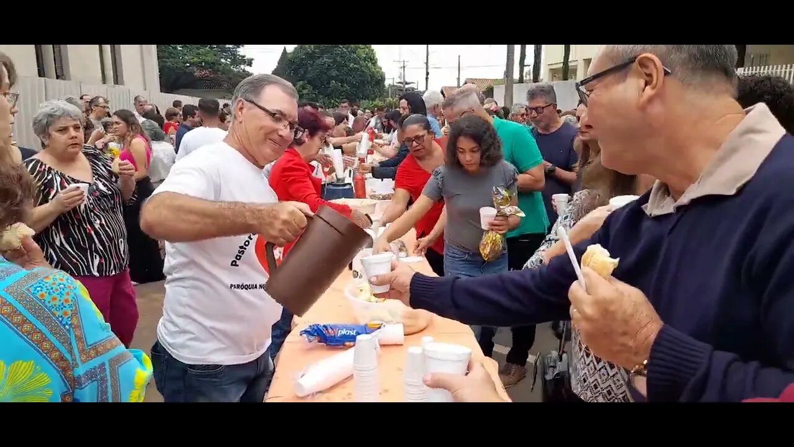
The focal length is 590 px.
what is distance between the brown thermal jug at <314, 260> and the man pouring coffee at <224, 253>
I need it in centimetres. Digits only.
29.7

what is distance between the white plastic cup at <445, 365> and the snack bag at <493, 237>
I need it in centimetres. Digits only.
116.8

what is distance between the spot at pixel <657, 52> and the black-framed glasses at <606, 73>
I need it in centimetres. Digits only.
7.1

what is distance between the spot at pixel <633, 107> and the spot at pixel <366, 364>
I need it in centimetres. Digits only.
69.2

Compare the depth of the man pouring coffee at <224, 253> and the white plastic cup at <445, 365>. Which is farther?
man pouring coffee

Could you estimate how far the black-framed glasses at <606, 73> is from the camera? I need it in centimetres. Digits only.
85.4

